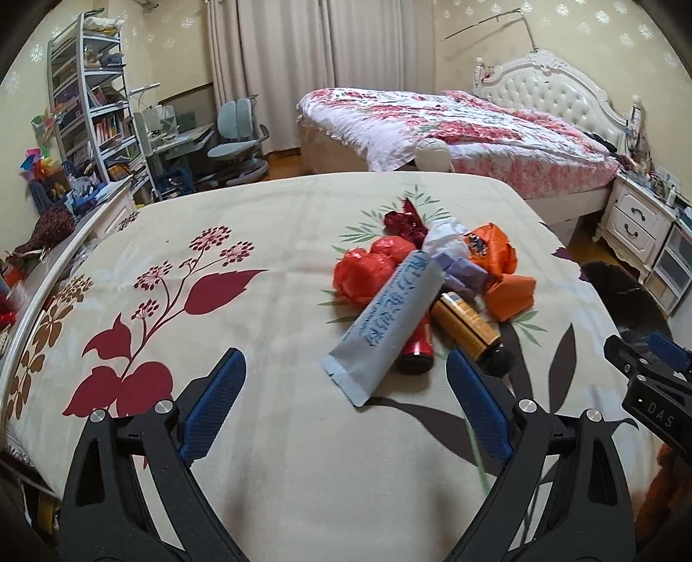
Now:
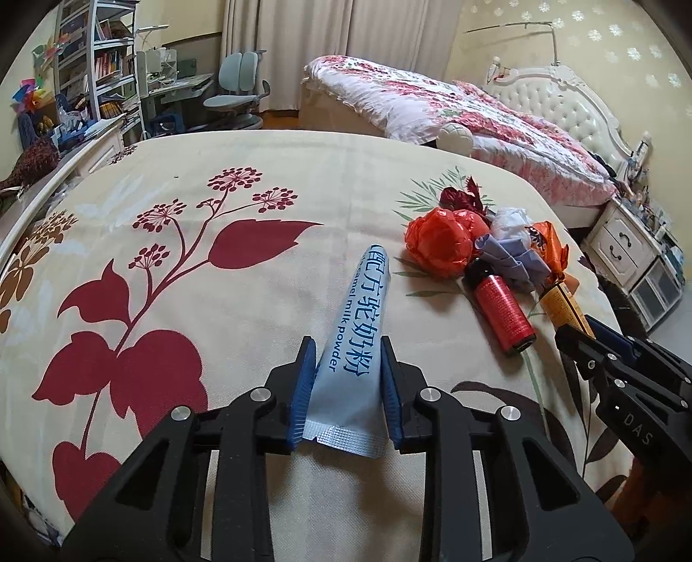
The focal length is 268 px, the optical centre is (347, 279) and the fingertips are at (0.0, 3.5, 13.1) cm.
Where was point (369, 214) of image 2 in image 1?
[309, 254]
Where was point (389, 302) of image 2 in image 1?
[305, 330]
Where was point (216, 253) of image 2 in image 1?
[190, 303]
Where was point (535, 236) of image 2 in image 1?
[475, 242]
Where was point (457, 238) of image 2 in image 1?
[369, 268]
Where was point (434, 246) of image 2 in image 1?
[351, 277]
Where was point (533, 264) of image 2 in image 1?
[466, 273]
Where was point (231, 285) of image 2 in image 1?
[196, 326]
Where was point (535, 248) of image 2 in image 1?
[473, 255]
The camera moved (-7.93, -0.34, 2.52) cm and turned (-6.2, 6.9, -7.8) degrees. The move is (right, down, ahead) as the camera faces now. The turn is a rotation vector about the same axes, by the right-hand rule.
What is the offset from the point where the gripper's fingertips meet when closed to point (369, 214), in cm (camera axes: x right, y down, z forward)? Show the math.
Match in image 1: (309, 254)
Lens distortion: small
With the camera's turn undone = (309, 254) rotated by (6.2, -6.9, 7.8) degrees = (280, 216)
Parallax in x = 280 − 369 = -89 px
Pixels from centre = 280 − 347 = -67 px
Depth = (focal length × move right − pixels from centre × move ahead) / parallax = (268 × (-7.93) − (-67) × 2.52) / (-89) = (-2125.24 − (-168.84)) / (-89) = -1956.4 / (-89) = 22.0 cm
Right of the camera = (x − centre x) × depth / focal length = (369 − 347) × 22.0 / 268 = 1.8 cm
Down from the camera = (y − centre y) × depth / focal length = (214 − 279) × 22.0 / 268 = -5.3 cm
From the fingertips = (right, down, depth) − fingertips = (1.8, -5.3, 22.0) − (0.0, 3.5, 13.1) = (1.8, -8.8, 8.9) cm
Is that point where the fingertips would close? no
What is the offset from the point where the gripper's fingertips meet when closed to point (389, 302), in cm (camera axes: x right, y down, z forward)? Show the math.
Match in image 1: (305, 330)
Lens distortion: small
With the camera's turn undone = (305, 330) rotated by (6.2, -6.9, 7.8) degrees = (267, 293)
Parallax in x = 267 − 389 = -122 px
Pixels from centre = 267 − 347 = -80 px
Depth = (focal length × move right − pixels from centre × move ahead) / parallax = (268 × (-7.93) − (-80) × 2.52) / (-122) = (-2125.24 − (-201.6)) / (-122) = -1923.64 / (-122) = 15.8 cm
Right of the camera = (x − centre x) × depth / focal length = (389 − 347) × 15.8 / 268 = 2.5 cm
Down from the camera = (y − centre y) × depth / focal length = (302 − 279) × 15.8 / 268 = 1.4 cm
From the fingertips = (right, down, depth) − fingertips = (2.5, 1.4, 15.8) − (0.0, 3.5, 13.1) = (2.5, -2.1, 2.7) cm
Is that point where the fingertips would close? no
